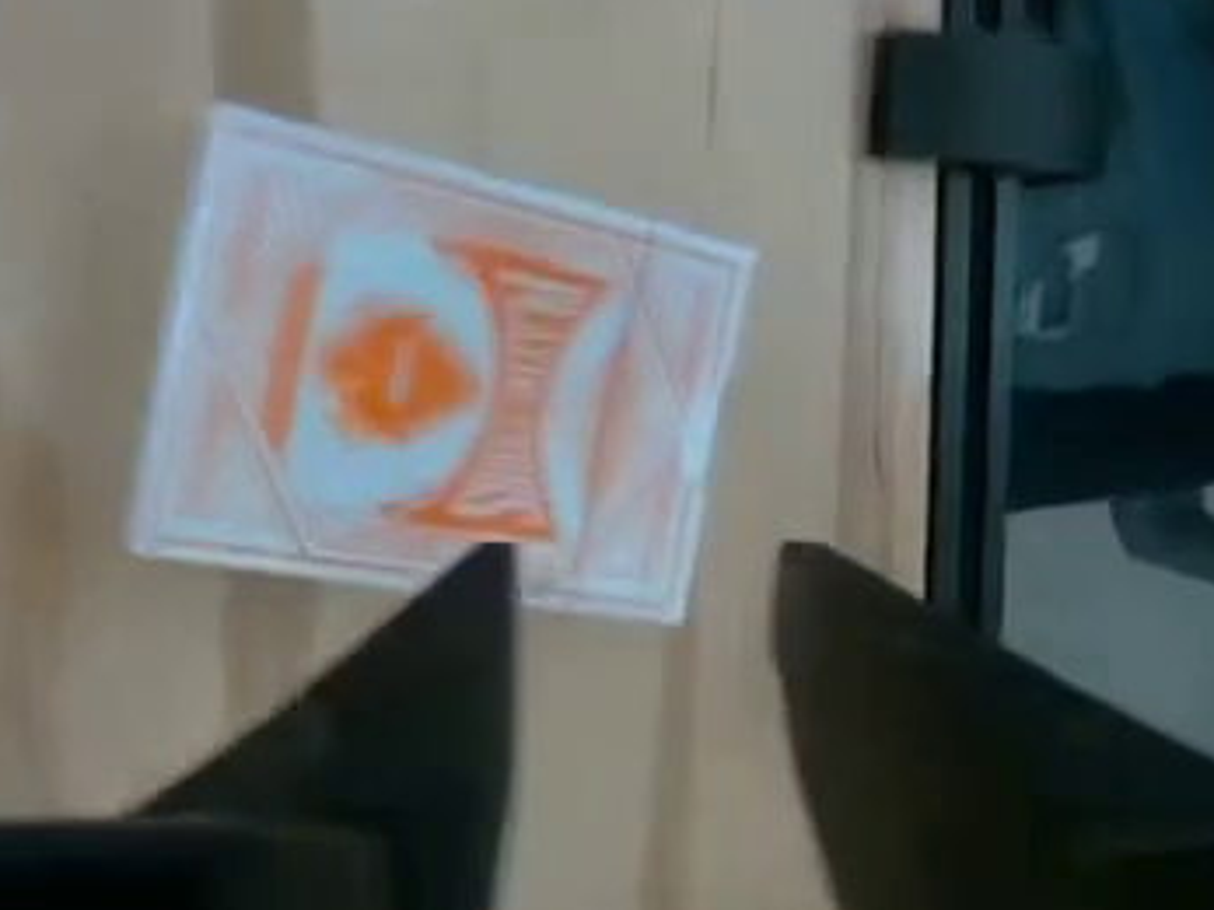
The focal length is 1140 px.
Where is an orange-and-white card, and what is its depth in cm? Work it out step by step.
Pixel: (453, 334)
Edge pixels: (164, 326), (713, 434)
Size in the image = sqrt((713 - 164)^2 + (434 - 326)^2) = 560 px
Real size ≈ 9.1 cm
Distance = focal length * real size / size in the image = 1140 * 9.1 / 560 = 18.5 cm
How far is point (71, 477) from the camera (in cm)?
17.5
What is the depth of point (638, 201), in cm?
20.8
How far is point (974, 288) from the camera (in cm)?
23.9
